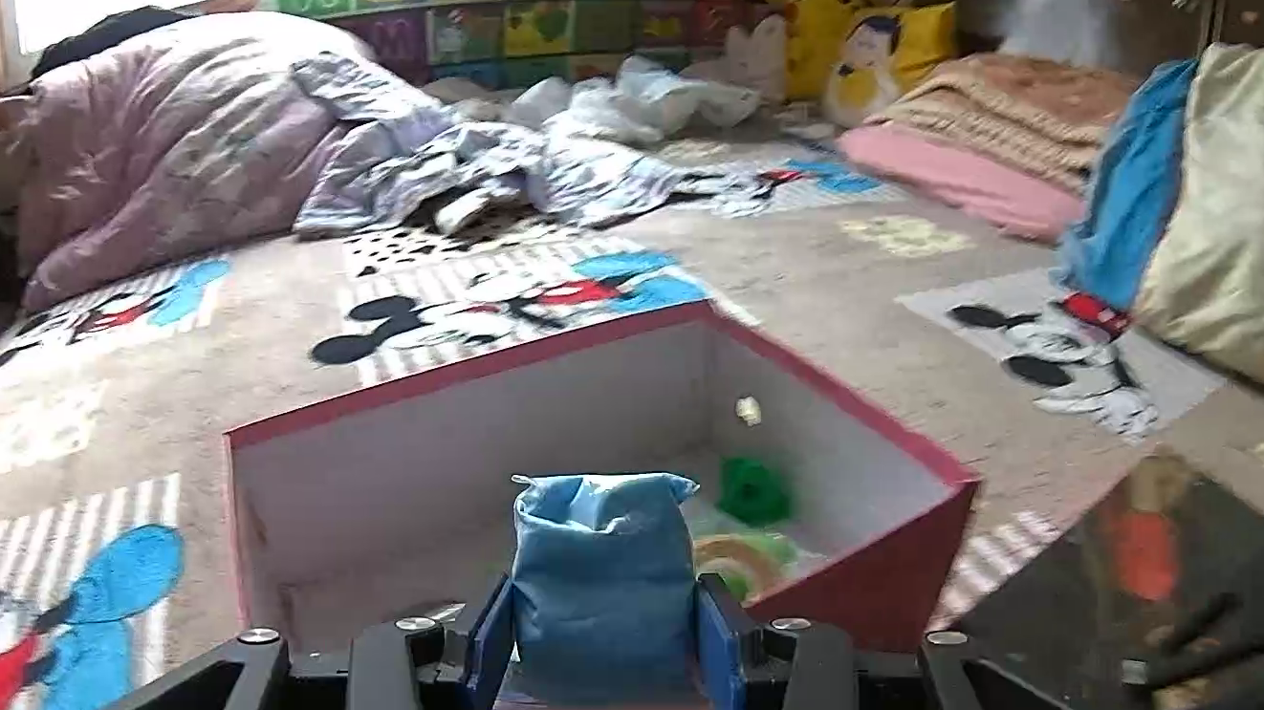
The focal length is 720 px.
| the small blue packet at <605, 548> width, estimated | 38 mm |
| deeper of the dark headboard at <1131, 4> and the small blue packet at <605, 548> | the dark headboard |
